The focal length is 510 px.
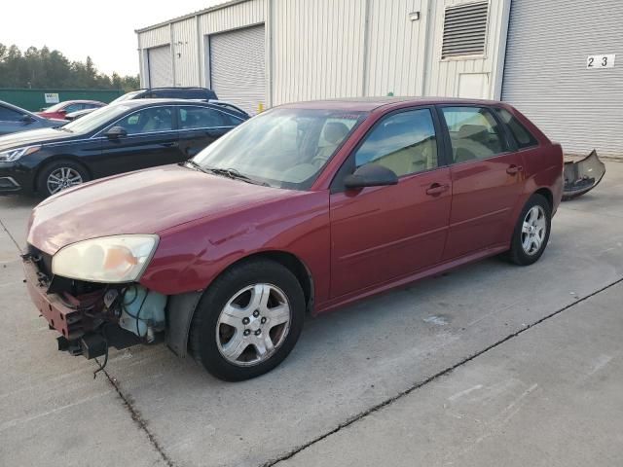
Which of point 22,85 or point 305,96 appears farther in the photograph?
point 22,85

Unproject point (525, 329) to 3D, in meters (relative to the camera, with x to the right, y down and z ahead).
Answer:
(1.52, 0.68, 3.65)

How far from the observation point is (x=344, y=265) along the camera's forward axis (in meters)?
3.32

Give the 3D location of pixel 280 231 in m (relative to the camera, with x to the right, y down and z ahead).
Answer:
(-0.18, -0.01, 2.95)

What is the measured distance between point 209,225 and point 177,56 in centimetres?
2816

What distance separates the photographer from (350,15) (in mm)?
17016

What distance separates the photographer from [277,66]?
822 inches

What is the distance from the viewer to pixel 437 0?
47.5 ft

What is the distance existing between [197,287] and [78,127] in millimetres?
6283

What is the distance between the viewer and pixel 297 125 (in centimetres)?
383

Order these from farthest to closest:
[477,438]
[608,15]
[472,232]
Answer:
[608,15] → [472,232] → [477,438]

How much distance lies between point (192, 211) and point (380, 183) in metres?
1.16

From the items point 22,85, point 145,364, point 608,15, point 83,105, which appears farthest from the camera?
point 22,85

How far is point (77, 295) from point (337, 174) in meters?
1.67

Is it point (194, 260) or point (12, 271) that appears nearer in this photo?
point (194, 260)

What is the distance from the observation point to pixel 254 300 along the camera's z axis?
2896mm

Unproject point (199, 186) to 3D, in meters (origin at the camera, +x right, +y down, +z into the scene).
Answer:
(-0.74, -0.31, 3.36)

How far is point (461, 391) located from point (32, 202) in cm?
724

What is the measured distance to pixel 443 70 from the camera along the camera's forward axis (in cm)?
1452

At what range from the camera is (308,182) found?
3.24m

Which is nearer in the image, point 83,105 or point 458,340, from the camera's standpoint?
point 458,340

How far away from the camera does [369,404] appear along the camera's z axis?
9.05 ft

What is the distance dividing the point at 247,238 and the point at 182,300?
0.47 meters
